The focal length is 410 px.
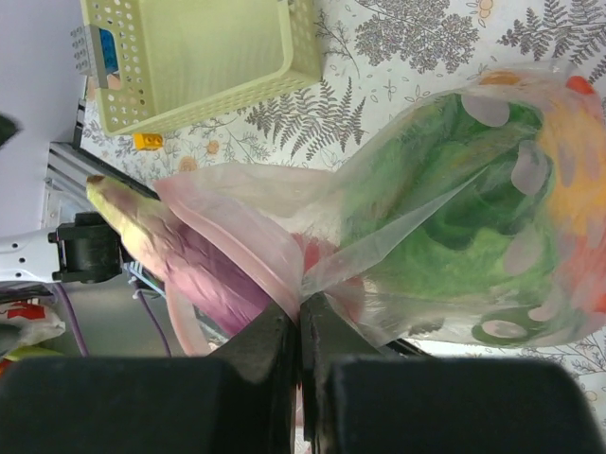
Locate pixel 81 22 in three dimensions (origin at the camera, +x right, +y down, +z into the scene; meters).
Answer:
(-0.376, -0.348, 0.691)

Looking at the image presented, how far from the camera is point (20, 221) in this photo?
2.497 feet

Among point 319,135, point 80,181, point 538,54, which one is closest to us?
point 538,54

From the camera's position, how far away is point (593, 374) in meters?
0.349

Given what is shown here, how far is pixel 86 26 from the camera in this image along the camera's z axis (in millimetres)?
519

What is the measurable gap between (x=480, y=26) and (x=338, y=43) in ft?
0.462

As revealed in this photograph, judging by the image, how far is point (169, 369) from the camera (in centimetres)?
3.3

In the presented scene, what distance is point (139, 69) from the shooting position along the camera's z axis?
0.574m

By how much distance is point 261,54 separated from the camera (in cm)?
48.4

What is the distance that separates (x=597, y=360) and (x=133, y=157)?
62.6 centimetres

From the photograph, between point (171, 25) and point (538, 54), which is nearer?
point (538, 54)

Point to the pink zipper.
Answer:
[242,237]

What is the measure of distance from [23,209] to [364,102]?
2.232 ft

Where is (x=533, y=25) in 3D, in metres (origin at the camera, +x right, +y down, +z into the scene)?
(0.193, -0.170, 0.342)

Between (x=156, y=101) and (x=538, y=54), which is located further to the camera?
(x=156, y=101)

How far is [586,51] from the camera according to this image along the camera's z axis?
32.6 centimetres

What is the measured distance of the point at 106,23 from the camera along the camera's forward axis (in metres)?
0.537

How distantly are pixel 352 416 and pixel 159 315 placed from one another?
2.165ft
